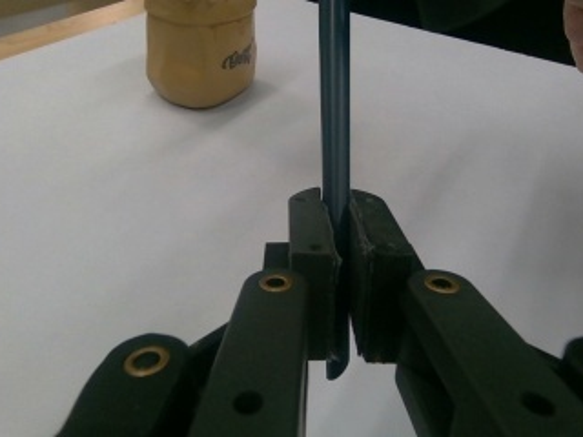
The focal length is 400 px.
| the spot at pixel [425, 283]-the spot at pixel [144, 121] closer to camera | The spot at pixel [425, 283]. |
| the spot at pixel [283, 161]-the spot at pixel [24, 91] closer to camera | The spot at pixel [283, 161]. |
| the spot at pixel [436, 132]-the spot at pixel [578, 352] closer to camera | The spot at pixel [578, 352]. |
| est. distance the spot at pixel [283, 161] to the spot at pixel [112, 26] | 27 centimetres. |
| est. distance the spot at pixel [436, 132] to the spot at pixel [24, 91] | 31 centimetres. |
